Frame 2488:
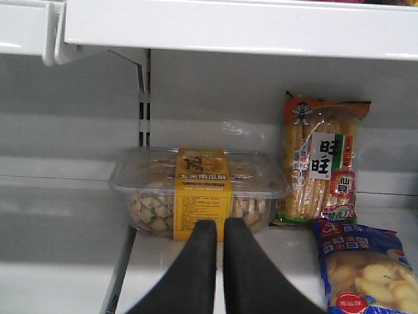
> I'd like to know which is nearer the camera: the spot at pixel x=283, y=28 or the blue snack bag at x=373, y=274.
spot at pixel x=283, y=28
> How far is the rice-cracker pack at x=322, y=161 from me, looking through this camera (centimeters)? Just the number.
55.6
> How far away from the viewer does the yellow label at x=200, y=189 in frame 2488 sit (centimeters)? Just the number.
47.4
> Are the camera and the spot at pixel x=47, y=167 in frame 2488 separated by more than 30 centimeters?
yes
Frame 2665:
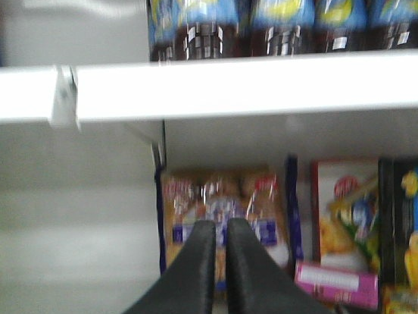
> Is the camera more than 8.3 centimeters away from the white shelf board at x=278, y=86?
yes
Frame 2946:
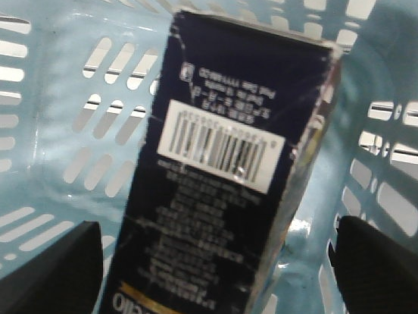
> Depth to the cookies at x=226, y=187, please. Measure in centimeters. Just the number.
9.9
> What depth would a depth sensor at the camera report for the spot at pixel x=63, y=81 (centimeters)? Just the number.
28.5
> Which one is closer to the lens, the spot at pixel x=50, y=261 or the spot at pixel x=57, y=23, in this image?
spot at pixel x=50, y=261
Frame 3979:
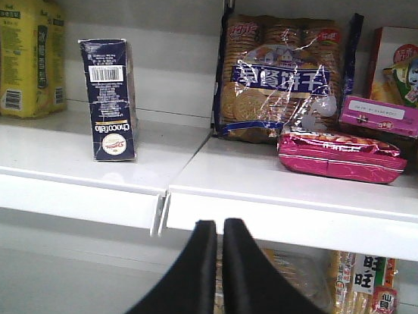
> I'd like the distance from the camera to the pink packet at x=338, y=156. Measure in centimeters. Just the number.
37.5
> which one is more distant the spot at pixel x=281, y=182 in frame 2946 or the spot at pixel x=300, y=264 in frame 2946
spot at pixel x=300, y=264 in frame 2946
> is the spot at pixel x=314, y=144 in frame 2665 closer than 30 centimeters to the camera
no
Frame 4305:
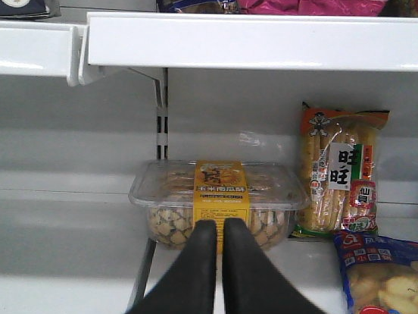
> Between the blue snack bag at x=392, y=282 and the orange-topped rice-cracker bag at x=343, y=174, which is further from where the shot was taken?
orange-topped rice-cracker bag
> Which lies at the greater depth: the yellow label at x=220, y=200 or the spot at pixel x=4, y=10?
yellow label at x=220, y=200
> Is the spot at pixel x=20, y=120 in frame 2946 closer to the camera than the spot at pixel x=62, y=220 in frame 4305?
yes
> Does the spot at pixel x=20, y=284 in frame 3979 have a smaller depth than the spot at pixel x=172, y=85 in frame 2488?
no
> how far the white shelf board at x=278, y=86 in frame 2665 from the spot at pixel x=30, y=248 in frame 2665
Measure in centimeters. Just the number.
55.1
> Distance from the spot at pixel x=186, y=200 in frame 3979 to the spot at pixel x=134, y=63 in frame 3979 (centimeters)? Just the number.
41.0
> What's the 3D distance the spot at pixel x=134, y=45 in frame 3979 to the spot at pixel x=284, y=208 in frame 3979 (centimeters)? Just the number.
45.7
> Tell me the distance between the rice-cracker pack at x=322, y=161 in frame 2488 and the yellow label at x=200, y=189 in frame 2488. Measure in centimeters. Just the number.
19.9
